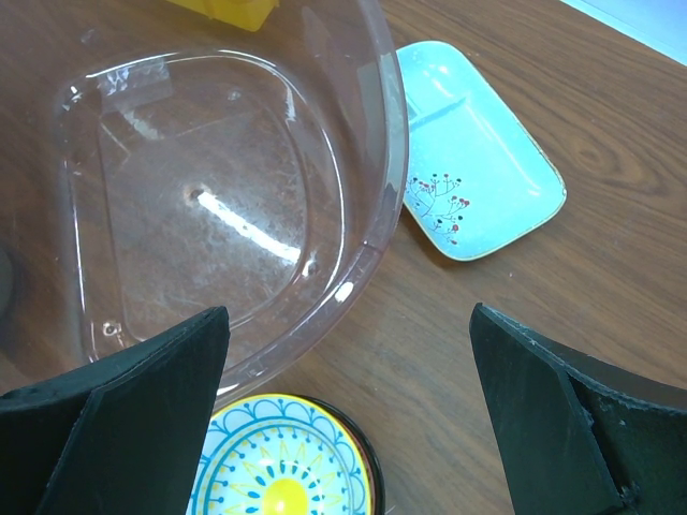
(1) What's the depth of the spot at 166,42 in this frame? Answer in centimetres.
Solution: ~45.2 cm
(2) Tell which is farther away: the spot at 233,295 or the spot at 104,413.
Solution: the spot at 233,295
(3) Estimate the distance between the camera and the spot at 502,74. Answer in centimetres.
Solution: ~43.4 cm
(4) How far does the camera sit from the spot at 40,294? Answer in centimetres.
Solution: ~37.8 cm
